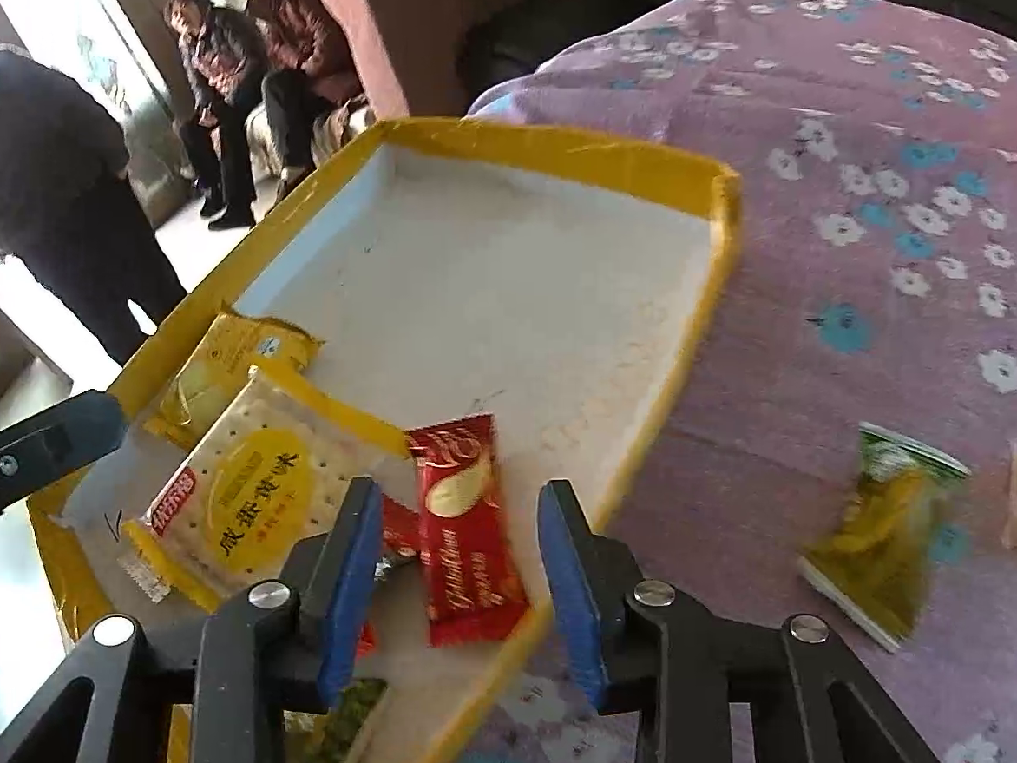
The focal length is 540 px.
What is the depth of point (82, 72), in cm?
207.2
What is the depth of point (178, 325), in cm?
25.6
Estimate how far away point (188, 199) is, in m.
2.71
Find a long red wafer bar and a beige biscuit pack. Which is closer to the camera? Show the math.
Long red wafer bar: pixel (477, 599), depth ≈ 15.6 cm
Beige biscuit pack: pixel (265, 481), depth ≈ 18.8 cm
Depths: 15.6 < 18.8
Closer to the camera: long red wafer bar
